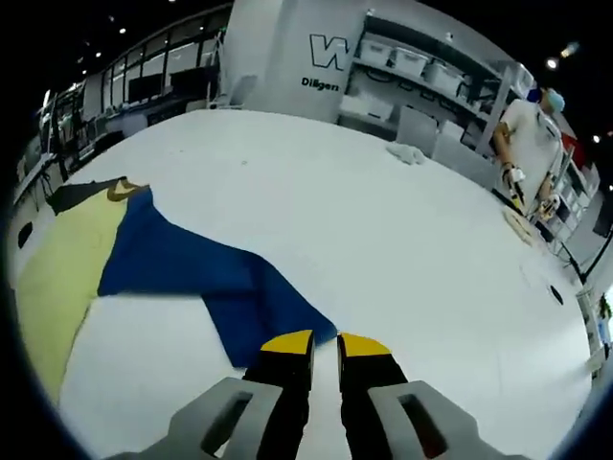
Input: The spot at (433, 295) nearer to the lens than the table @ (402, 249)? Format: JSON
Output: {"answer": true}
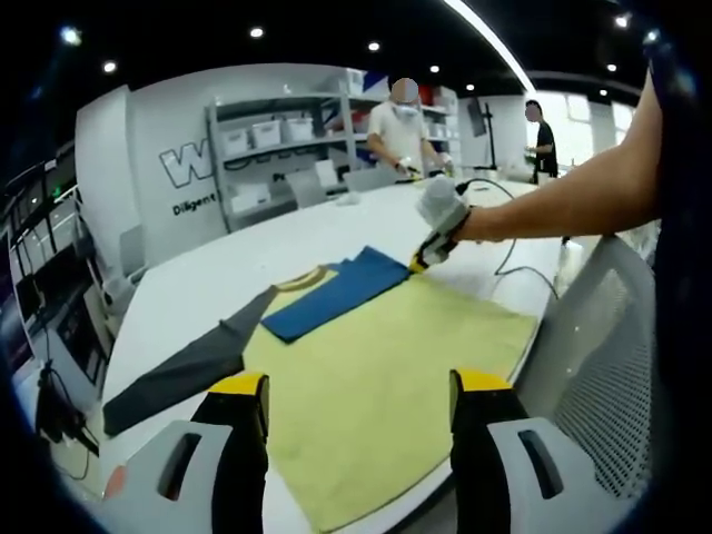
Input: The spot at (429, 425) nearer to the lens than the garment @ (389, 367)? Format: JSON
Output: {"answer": true}
